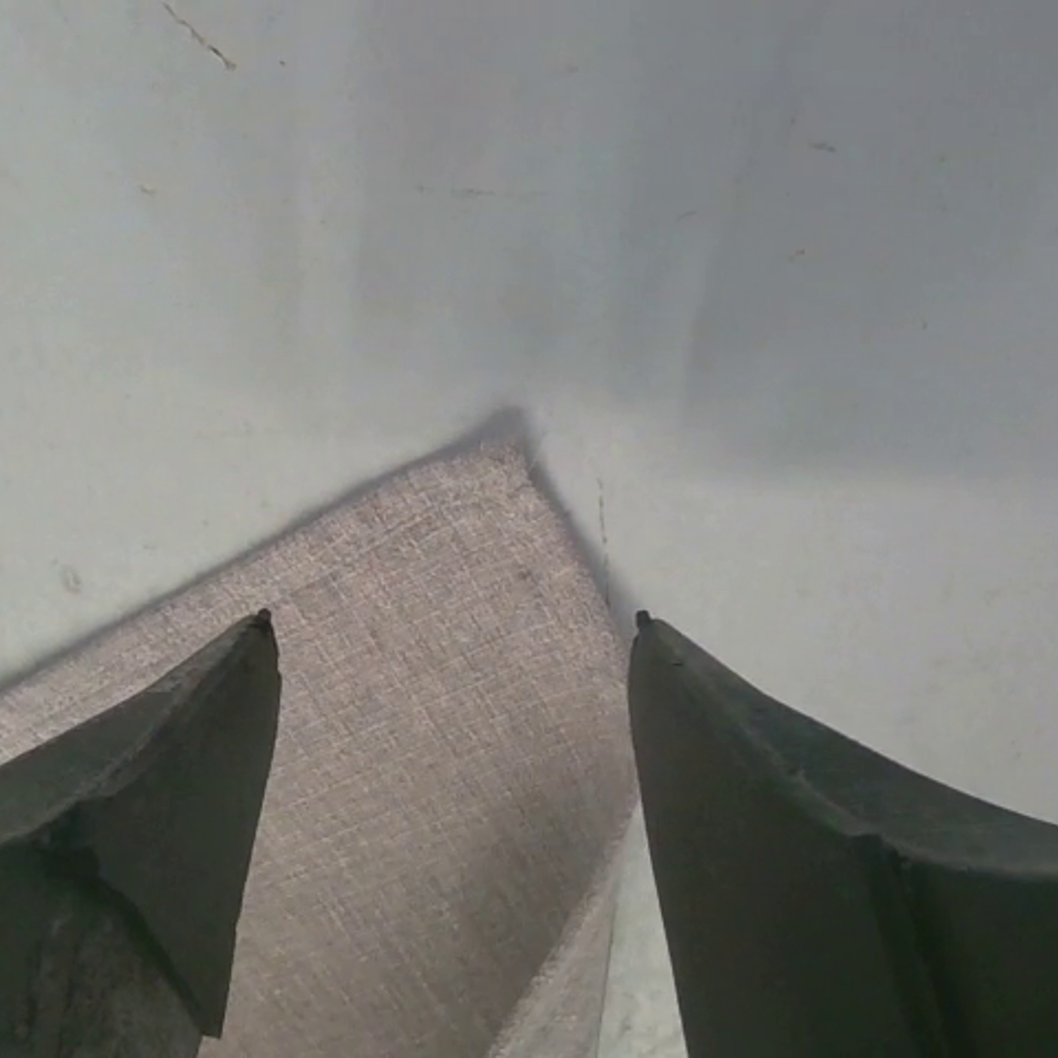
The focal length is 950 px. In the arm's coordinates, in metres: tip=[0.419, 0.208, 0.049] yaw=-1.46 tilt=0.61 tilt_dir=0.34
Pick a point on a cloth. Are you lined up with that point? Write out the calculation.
Cloth: at (448, 803)
Spot straight below the gripper: (481, 560)
Offset right in the image ≈ -0.007 m
Offset up in the image ≈ -0.056 m
Image right, in the arm's axes = (cos(yaw), sin(yaw)) = (cos(-1.46), sin(-1.46)) = (0.111, -0.994)
Image up, in the arm's axes = (-sin(yaw), cos(yaw)) = (0.994, 0.111)
Move = offset right × image right + offset up × image up = -0.007 × (0.111, -0.994) + (-0.056) × (0.994, 0.111) = (-0.056, 0.001) m
New position = tip + move = (0.419, 0.208) + (-0.056, 0.001) = (0.363, 0.209) m
Distance to move = √((-0.056)² + 0.001²) = 0.056 m
Lined up (within 0.02 m)? 0.056 ≥ 0.02, so no
